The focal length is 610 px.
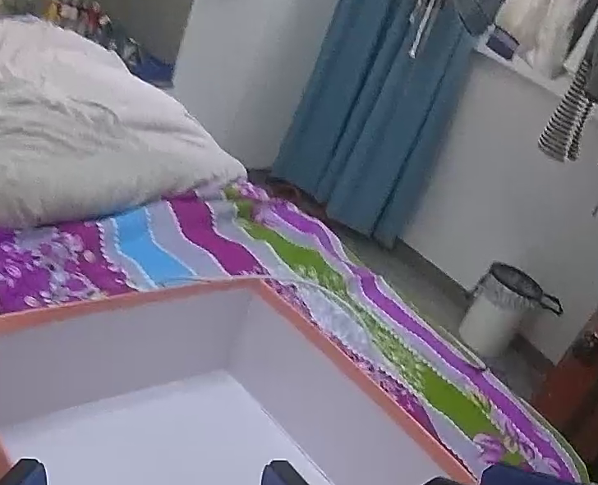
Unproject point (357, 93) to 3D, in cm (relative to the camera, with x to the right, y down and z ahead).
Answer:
(25.7, -61.3, 248.8)

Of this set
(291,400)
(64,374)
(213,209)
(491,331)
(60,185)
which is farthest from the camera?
(491,331)

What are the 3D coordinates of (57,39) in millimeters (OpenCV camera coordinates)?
(-515, -472, 1257)

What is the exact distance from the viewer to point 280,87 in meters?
2.43

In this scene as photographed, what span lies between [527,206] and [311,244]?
1.58m

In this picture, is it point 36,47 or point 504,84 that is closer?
point 36,47

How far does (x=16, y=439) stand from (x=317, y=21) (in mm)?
2200

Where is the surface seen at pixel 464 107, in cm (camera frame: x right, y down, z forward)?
(67.1, -54.2, 235.8)

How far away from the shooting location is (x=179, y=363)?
57.7 centimetres

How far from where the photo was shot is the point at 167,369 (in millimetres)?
571

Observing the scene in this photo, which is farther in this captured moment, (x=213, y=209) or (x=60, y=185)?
(x=213, y=209)

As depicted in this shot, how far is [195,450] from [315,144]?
2.17 m

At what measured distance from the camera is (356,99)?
8.190 feet

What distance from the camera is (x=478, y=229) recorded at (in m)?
2.41

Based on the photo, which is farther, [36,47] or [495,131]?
[495,131]

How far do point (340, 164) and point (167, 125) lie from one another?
58.19 inches

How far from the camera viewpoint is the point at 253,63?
223.2 centimetres

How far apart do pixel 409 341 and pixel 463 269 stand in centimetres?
170.0

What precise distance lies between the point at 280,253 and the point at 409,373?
27.2cm

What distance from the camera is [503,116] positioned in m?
2.27

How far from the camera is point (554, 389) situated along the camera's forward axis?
66.43 inches

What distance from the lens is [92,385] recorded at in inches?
20.13

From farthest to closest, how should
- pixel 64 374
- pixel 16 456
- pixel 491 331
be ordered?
pixel 491 331
pixel 64 374
pixel 16 456
